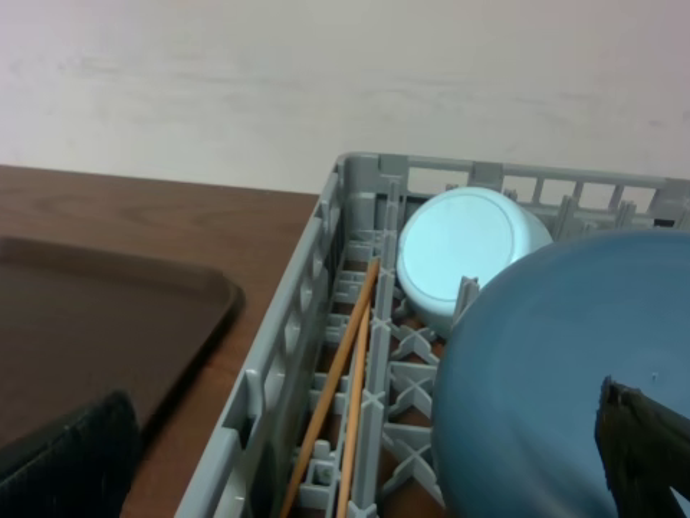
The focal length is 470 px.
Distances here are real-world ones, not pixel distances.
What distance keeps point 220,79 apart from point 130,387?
1.299ft

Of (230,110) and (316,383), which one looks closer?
(316,383)

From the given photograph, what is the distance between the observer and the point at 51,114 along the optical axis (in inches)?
24.78

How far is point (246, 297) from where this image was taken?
16.76 inches

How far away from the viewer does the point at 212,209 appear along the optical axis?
1.895 ft

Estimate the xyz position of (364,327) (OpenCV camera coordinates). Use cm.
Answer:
(1.5, 5.2, 35.3)

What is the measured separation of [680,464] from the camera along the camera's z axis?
0.07m

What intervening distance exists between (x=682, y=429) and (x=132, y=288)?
1.410 ft

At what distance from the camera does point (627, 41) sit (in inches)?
19.51

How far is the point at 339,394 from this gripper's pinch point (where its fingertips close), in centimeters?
21.6

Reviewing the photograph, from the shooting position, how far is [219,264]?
1.541ft

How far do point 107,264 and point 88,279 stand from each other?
2.3 centimetres

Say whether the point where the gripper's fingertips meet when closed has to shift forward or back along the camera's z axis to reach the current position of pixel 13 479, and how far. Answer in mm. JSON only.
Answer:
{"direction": "back", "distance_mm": 30}

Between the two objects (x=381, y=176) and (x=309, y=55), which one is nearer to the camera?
(x=381, y=176)

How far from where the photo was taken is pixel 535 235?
12.47 inches

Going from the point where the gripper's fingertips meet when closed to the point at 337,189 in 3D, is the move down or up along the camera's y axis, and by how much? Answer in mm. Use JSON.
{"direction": "up", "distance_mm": 97}

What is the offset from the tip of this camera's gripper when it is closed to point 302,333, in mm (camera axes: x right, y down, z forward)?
(-28, 11, 194)

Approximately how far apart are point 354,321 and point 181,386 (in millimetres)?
130

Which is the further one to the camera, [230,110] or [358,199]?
[230,110]

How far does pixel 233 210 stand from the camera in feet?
1.89

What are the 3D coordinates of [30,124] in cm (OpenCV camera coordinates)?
(-42.9, -18.4, 64.2)

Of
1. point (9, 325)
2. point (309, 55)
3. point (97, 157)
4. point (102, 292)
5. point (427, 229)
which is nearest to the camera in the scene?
point (427, 229)

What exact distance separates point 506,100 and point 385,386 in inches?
16.14

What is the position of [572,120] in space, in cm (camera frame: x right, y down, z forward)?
(26.8, -16.3, 53.8)

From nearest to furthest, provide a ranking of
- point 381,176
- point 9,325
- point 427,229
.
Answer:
point 427,229
point 9,325
point 381,176

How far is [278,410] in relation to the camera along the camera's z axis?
239 millimetres

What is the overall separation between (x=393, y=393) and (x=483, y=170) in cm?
26.3
